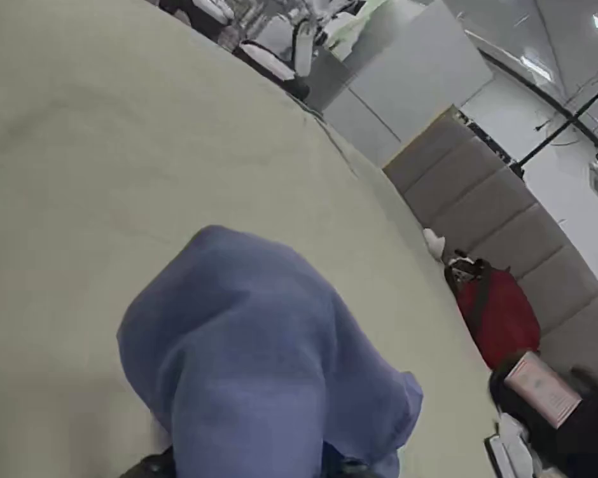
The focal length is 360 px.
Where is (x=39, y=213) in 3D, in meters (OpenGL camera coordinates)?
(-0.142, 0.019, -0.166)

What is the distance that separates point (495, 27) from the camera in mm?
6150

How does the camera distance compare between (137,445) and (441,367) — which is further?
(441,367)

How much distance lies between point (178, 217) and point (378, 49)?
11.089 feet

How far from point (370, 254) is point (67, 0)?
624 millimetres

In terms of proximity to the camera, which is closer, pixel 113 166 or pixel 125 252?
pixel 125 252

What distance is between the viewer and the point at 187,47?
2.100ft

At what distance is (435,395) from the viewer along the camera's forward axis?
0.411m

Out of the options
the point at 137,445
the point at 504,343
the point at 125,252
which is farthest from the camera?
the point at 504,343

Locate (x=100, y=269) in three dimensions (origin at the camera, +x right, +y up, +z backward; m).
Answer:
(-0.108, -0.015, -0.177)

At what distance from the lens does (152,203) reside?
24.8 cm

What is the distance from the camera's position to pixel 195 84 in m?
0.506

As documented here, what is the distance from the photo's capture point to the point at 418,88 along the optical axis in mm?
3187

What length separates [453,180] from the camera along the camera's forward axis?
3.710ft

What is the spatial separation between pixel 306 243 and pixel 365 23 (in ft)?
12.667

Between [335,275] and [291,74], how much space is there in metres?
2.884

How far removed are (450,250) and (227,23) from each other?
3.412 metres

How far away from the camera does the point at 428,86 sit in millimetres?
3183

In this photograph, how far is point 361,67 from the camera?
3086 mm

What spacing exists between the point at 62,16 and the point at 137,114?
242 mm

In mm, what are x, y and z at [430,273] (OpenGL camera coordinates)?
(316, -74, -837)

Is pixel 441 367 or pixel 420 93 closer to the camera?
pixel 441 367

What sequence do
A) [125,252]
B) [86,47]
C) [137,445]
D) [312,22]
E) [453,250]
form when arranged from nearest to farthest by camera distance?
[137,445] → [125,252] → [86,47] → [453,250] → [312,22]
